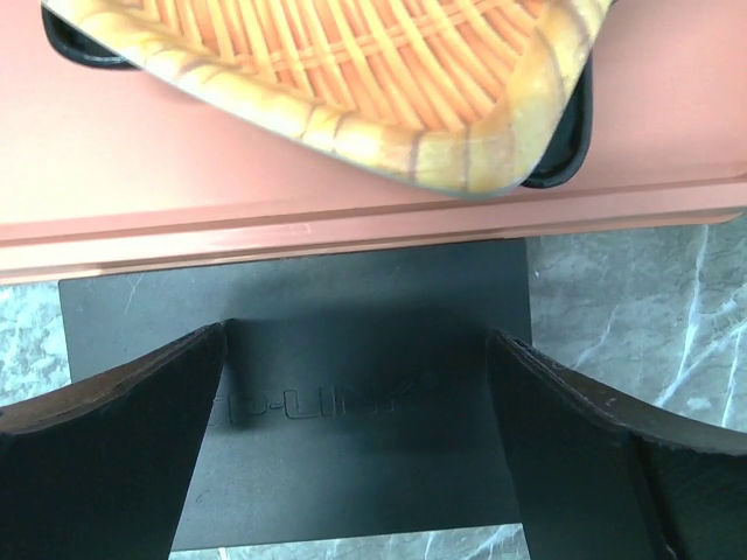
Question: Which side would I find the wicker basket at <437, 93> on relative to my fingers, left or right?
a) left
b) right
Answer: b

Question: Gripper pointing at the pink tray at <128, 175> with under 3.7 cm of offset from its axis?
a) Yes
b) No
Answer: b

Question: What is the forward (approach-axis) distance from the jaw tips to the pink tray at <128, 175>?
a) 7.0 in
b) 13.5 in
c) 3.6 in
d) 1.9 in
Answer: d

